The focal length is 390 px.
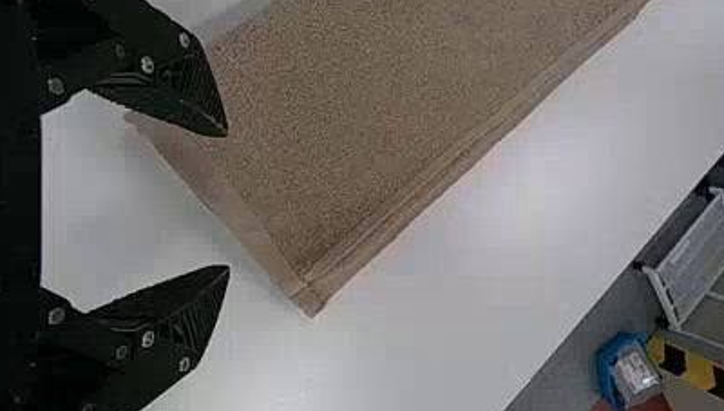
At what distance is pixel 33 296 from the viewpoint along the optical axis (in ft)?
0.324

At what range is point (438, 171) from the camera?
29.5 centimetres

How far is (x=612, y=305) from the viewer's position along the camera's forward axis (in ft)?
5.622

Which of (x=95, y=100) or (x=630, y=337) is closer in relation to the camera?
(x=95, y=100)

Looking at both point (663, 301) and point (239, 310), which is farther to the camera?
point (663, 301)

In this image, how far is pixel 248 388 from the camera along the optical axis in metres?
0.274

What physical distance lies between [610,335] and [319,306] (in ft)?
6.348

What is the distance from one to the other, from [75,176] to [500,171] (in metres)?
0.294

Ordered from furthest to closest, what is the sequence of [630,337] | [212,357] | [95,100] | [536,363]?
1. [630,337]
2. [536,363]
3. [212,357]
4. [95,100]

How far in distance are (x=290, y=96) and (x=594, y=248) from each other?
326 millimetres

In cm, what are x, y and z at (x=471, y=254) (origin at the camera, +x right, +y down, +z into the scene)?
(9.2, 4.1, 32.8)

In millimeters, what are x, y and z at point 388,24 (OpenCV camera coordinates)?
(18, -123, 263)

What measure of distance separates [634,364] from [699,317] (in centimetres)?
45.1

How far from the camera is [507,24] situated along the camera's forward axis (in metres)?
0.298

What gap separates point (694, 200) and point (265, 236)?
2.249m

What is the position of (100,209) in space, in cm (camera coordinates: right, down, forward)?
(-14.8, 0.2, 22.4)

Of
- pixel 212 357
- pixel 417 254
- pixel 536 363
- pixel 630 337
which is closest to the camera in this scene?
pixel 212 357

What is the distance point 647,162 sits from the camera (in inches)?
15.49

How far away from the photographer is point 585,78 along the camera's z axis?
0.346 meters

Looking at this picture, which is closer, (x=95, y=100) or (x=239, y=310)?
(x=95, y=100)

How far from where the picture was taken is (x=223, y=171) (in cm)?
23.8

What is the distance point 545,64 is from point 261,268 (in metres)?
0.275

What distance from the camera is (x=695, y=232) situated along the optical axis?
1730 millimetres
